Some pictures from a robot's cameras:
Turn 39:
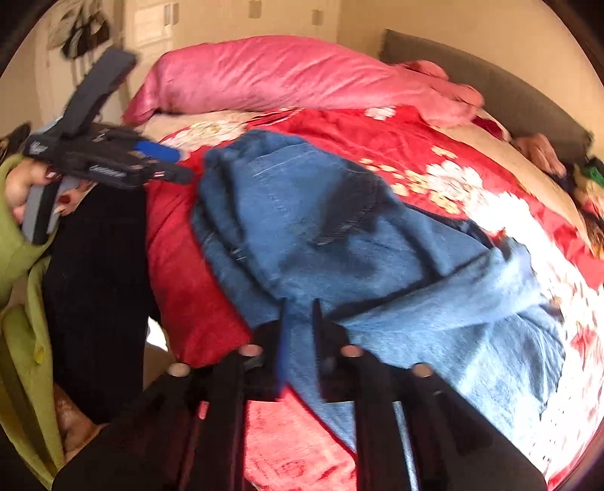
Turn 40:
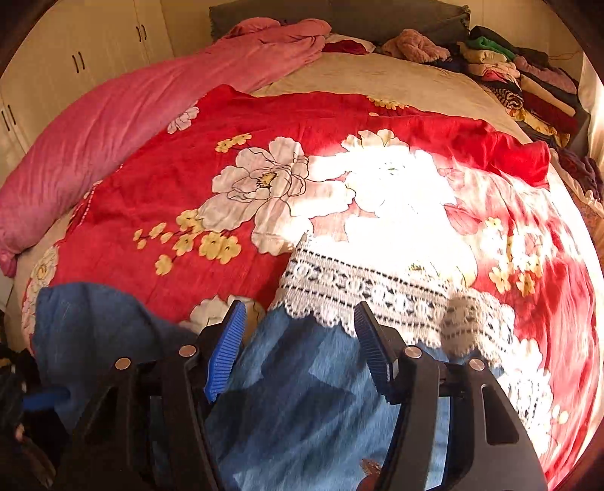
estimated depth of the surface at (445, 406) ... 9.3cm
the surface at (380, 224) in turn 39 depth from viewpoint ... 17.3cm
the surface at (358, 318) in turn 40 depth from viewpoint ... 10.8cm
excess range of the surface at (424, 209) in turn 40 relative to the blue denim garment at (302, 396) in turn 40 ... 10.4cm
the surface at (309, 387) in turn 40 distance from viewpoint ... 11.4cm
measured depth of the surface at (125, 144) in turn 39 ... 17.6cm
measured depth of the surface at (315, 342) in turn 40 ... 13.3cm
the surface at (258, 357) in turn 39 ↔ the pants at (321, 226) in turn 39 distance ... 13.4cm
